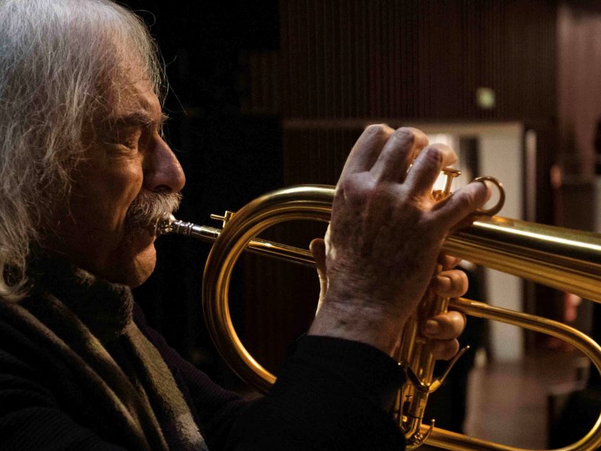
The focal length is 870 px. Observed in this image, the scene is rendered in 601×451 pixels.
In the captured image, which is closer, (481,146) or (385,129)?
(385,129)

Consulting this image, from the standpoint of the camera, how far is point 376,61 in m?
6.44

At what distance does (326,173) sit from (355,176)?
16.6ft

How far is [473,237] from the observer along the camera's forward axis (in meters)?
1.02

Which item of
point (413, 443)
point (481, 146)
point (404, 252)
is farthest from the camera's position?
point (481, 146)

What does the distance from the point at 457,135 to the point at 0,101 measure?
7028 millimetres

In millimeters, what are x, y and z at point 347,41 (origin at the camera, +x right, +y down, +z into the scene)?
(334, -1281, 6157)

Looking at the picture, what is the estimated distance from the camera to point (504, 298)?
7.92m

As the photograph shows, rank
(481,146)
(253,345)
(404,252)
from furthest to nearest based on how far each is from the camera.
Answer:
(481,146)
(253,345)
(404,252)

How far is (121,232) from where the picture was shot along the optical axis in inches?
42.1

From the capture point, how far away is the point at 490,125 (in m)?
8.03

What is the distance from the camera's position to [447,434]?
3.97 feet

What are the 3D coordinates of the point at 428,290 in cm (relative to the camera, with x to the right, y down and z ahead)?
(16, 8, 106)

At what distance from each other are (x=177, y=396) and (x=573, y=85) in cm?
910

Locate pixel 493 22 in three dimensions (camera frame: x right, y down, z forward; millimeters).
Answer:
(1781, -1863, 8027)

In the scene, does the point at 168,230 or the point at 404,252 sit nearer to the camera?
the point at 404,252

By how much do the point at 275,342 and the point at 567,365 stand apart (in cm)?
353

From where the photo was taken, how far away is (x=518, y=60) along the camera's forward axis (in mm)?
8476

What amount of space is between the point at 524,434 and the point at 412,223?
15.6 feet

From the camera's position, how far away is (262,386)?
1.30 meters

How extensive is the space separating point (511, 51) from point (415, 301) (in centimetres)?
786

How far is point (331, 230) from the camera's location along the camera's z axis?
0.95 m

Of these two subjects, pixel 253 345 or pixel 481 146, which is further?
pixel 481 146
